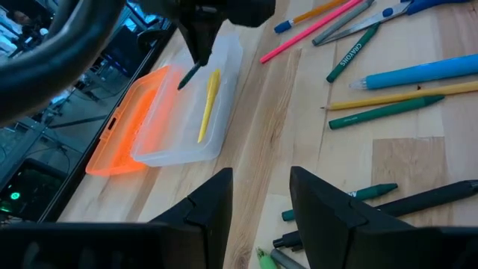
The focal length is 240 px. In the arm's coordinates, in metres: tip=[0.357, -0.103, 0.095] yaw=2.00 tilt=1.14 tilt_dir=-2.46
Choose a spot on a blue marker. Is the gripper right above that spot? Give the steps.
Blue marker: at (458, 66)
Going straight down, the gripper lands at: (322, 245)
Error right in the picture ≈ 0.134 m
Error up in the picture ≈ 0.106 m
Picture right, in the arm's axes = (cos(yaw), sin(yaw)) = (cos(2.00), sin(2.00)) = (-0.416, 0.909)
Picture up, in the arm's axes = (-sin(yaw), cos(yaw)) = (-0.909, -0.416)
Move = error right · picture right + error up · picture up = 0.134 · (-0.416, 0.909) + 0.106 · (-0.909, -0.416) = (-0.152, 0.078) m
New position = tip + move = (0.357, -0.103) + (-0.152, 0.078) = (0.205, -0.025) m
Distance to move = √((-0.152)² + 0.078²) = 0.171 m
Lined up (within 0.02 m)? 0.171 ≥ 0.02, so no
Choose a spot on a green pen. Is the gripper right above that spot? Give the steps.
Green pen: at (414, 104)
Going straight down, the gripper lands at: (322, 245)
Error right in the picture ≈ 0.097 m
Error up in the picture ≈ 0.090 m
Picture right, in the arm's axes = (cos(yaw), sin(yaw)) = (cos(2.00), sin(2.00)) = (-0.416, 0.909)
Picture up, in the arm's axes = (-sin(yaw), cos(yaw)) = (-0.909, -0.416)
Move = error right · picture right + error up · picture up = 0.097 · (-0.416, 0.909) + 0.090 · (-0.909, -0.416) = (-0.122, 0.051) m
New position = tip + move = (0.357, -0.103) + (-0.122, 0.051) = (0.235, -0.052) m
Distance to move = √((-0.122)² + 0.051²) = 0.132 m
Lined up (within 0.02 m)? 0.132 ≥ 0.02, so no
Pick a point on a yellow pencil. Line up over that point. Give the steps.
Yellow pencil: at (214, 78)
Going straight down, the gripper lands at: (322, 245)
Error right in the picture ≈ -0.105 m
Error up in the picture ≈ 0.255 m
Picture right, in the arm's axes = (cos(yaw), sin(yaw)) = (cos(2.00), sin(2.00)) = (-0.416, 0.909)
Picture up, in the arm's axes = (-sin(yaw), cos(yaw)) = (-0.909, -0.416)
Move = error right · picture right + error up · picture up = -0.105 · (-0.416, 0.909) + 0.255 · (-0.909, -0.416) = (-0.188, -0.202) m
New position = tip + move = (0.357, -0.103) + (-0.188, -0.202) = (0.169, -0.305) m
Distance to move = √((-0.188)² + (-0.202)²) = 0.276 m
Lined up to begin with (within 0.02 m)? 0.276 ≥ 0.02, so no
